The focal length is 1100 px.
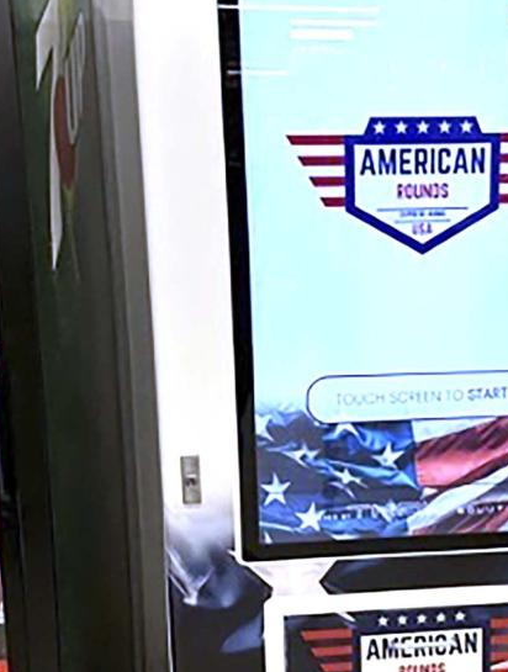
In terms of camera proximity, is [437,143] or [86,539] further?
[86,539]

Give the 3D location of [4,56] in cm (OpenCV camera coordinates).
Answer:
(-40, -45, 185)

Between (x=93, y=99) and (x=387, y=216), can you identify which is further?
(x=93, y=99)

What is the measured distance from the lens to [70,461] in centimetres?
226

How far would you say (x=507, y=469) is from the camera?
199 cm

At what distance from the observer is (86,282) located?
251 centimetres

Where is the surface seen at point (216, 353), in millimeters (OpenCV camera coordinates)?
(-64, 31, 1939)

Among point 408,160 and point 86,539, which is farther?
point 86,539

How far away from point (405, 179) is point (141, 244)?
114 cm

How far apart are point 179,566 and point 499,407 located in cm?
65

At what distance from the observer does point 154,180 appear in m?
1.88

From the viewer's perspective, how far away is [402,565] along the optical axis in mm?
2022

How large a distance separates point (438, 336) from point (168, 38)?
678mm

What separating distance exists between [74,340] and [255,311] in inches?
21.8

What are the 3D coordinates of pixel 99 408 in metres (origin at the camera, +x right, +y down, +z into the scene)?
(-0.36, 0.17, 2.62)

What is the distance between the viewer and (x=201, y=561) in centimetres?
201

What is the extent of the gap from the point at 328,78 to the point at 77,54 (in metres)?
0.80

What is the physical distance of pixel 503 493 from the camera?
6.56 ft

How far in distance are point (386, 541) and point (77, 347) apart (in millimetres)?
793

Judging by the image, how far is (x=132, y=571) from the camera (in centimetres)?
302

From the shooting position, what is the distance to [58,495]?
211cm
